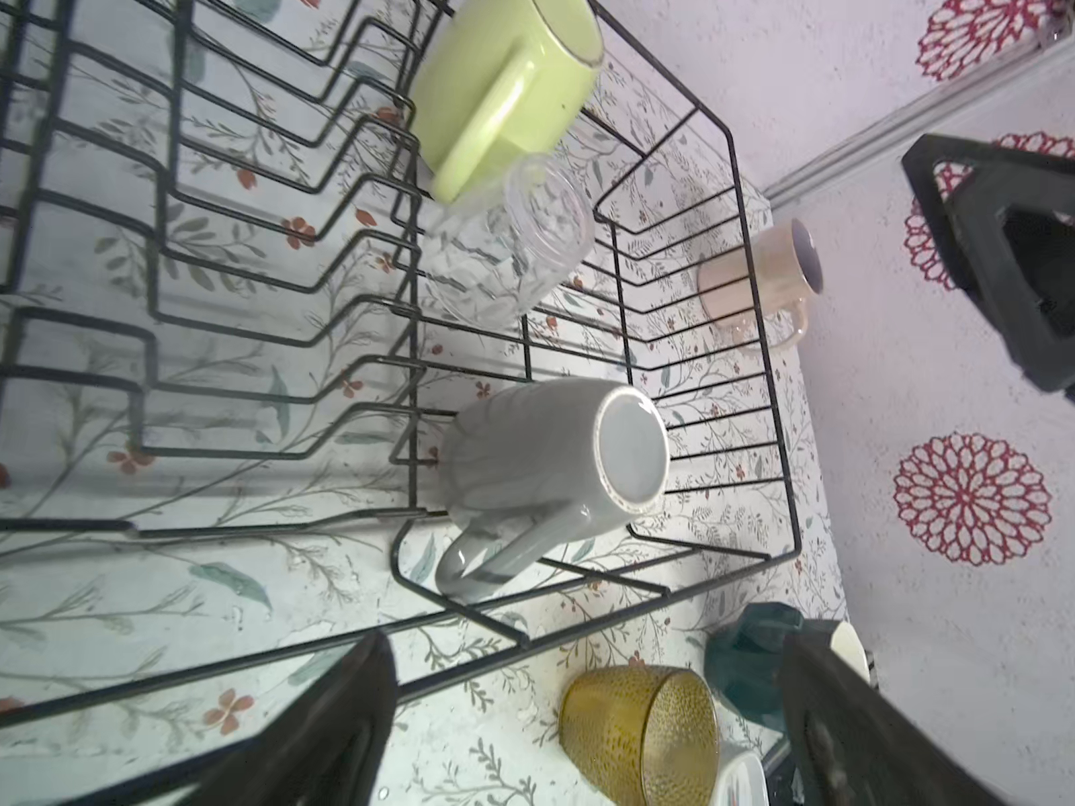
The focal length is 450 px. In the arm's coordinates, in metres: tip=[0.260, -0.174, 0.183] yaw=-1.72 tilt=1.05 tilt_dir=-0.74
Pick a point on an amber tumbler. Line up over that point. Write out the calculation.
Amber tumbler: pixel (638, 720)
Spot straight below the gripper: (344, 608)
Error right in the image ~ 0.130 m
Error up in the image ~ -0.054 m
Image right, in the arm's axes = (cos(yaw), sin(yaw)) = (cos(-1.72), sin(-1.72)) = (-0.149, -0.989)
Image up, in the arm's axes = (-sin(yaw), cos(yaw)) = (0.989, -0.149)
Move = error right * image right + error up * image up = 0.130 * (-0.149, -0.989) + (-0.054) * (0.989, -0.149) = (-0.073, -0.121) m
Goal = tip + move = (0.260, -0.174) + (-0.073, -0.121) = (0.187, -0.295) m
Distance to move = sqrt((-0.073)**2 + (-0.121)**2) = 0.141 m
Lined up already (within 0.02 m)? 0.141 >= 0.02, so no
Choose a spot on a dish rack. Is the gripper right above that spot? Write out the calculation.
Dish rack: pixel (145, 203)
Spot straight below the gripper: (344, 608)
Error right in the image ~ -0.106 m
Error up in the image ~ 0.155 m
Image right, in the arm's axes = (cos(yaw), sin(yaw)) = (cos(-1.72), sin(-1.72)) = (-0.149, -0.989)
Image up, in the arm's axes = (-sin(yaw), cos(yaw)) = (0.989, -0.149)
Move = error right * image right + error up * image up = -0.106 * (-0.149, -0.989) + 0.155 * (0.989, -0.149) = (0.169, 0.082) m
Goal = tip + move = (0.260, -0.174) + (0.169, 0.082) = (0.429, -0.092) m
Distance to move = sqrt(0.169**2 + 0.082**2) = 0.188 m
Lined up (within 0.02 m)? 0.188 >= 0.02, so no
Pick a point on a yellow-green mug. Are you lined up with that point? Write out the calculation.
Yellow-green mug: pixel (508, 71)
Spot straight below the gripper: (344, 608)
Error right in the image ~ 0.002 m
Error up in the image ~ 0.227 m
Image right, in the arm's axes = (cos(yaw), sin(yaw)) = (cos(-1.72), sin(-1.72)) = (-0.149, -0.989)
Image up, in the arm's axes = (-sin(yaw), cos(yaw)) = (0.989, -0.149)
Move = error right * image right + error up * image up = 0.002 * (-0.149, -0.989) + 0.227 * (0.989, -0.149) = (0.224, -0.036) m
Goal = tip + move = (0.260, -0.174) + (0.224, -0.036) = (0.484, -0.210) m
Distance to move = sqrt(0.224**2 + (-0.036)**2) = 0.227 m
Lined up (within 0.02 m)? 0.227 >= 0.02, so no
